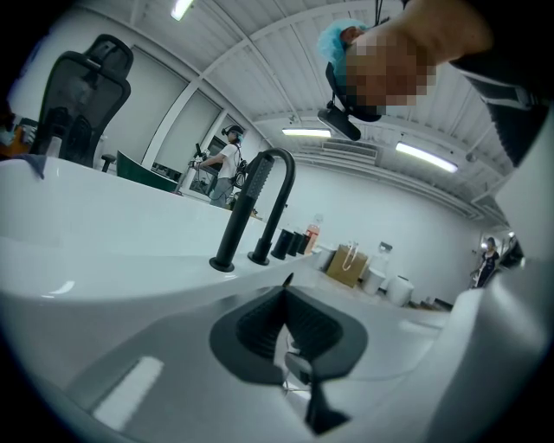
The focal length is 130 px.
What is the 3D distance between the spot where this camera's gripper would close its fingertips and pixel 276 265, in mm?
208

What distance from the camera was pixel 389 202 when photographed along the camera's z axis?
2462 millimetres

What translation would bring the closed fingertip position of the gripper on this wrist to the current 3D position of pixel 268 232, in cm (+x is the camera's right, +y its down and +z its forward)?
(-3.3, -2.8, 18.5)

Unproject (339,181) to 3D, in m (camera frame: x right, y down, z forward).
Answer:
(1.542, -1.030, 3.097)

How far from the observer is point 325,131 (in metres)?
2.091

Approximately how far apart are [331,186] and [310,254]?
9.944 ft

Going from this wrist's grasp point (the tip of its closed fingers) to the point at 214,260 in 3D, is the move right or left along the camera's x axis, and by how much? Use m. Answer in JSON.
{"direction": "left", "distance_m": 0.116}

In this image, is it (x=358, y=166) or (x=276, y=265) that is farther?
(x=358, y=166)

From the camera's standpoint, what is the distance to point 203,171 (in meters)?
2.770

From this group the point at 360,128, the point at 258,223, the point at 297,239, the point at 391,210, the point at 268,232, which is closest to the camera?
the point at 268,232

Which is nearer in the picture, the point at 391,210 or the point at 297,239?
the point at 297,239

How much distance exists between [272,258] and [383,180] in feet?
11.417

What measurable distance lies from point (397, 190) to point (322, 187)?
1872mm

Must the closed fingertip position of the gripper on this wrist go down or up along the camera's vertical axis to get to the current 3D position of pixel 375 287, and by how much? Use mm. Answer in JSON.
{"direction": "down", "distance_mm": 1128}

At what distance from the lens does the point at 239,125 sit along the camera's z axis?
2.830 metres

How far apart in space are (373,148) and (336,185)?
1.244 meters

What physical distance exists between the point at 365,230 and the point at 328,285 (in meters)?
1.701

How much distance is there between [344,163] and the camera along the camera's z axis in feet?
8.924

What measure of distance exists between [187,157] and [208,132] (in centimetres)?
74.5

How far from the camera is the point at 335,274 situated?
2.099 metres

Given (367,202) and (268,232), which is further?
(367,202)

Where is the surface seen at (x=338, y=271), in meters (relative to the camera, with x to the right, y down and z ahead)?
(1.035, 0.880, 2.083)

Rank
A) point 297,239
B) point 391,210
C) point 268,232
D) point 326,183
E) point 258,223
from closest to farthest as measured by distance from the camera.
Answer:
point 268,232, point 297,239, point 258,223, point 391,210, point 326,183

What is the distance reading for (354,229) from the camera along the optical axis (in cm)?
276.1

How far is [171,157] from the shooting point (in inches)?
79.94

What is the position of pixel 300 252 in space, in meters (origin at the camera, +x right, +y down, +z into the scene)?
(0.089, 0.132, 0.539)

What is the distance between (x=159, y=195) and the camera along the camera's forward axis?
0.497 metres
